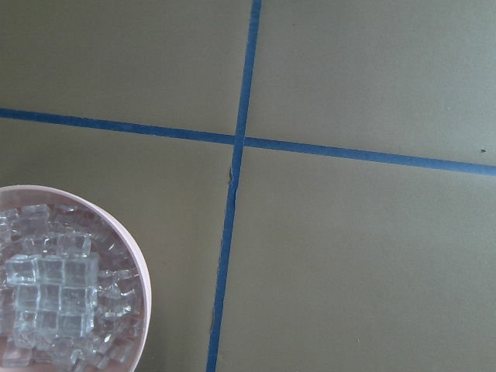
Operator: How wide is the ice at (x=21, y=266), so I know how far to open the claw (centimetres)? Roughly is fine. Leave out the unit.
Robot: 3
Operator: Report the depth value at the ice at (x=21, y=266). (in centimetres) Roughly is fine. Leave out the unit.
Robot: 32
